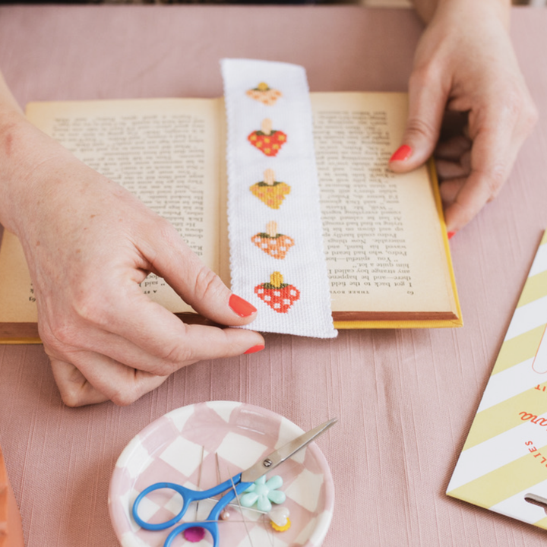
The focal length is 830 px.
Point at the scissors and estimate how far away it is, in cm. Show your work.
Pixel: (222, 488)
Endpoints: (144, 529), (336, 421)
Apparent size = sqrt((336 - 144)^2 + (529 - 421)^2) = 220 px
Actual size: about 9.5 cm
Distance = focal length * actual size / apparent size = 830 * 9.5 / 220 = 35.8 cm
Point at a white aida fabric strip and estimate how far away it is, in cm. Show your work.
Pixel: (274, 198)
Endpoints: (258, 61), (290, 333)
Apparent size = sqrt((290 - 258)^2 + (333 - 61)^2) = 274 px
Actual size: about 14.9 cm
Distance = focal length * actual size / apparent size = 830 * 14.9 / 274 = 45.1 cm
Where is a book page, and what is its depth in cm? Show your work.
Pixel: (377, 211)
Endpoints: (346, 94), (403, 311)
Apparent size = sqrt((403 - 346)^2 + (311 - 94)^2) = 224 px
Actual size: about 12.2 cm
Distance = focal length * actual size / apparent size = 830 * 12.2 / 224 = 45.2 cm
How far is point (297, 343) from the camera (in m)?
0.421
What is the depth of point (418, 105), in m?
0.486
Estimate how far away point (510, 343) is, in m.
0.419
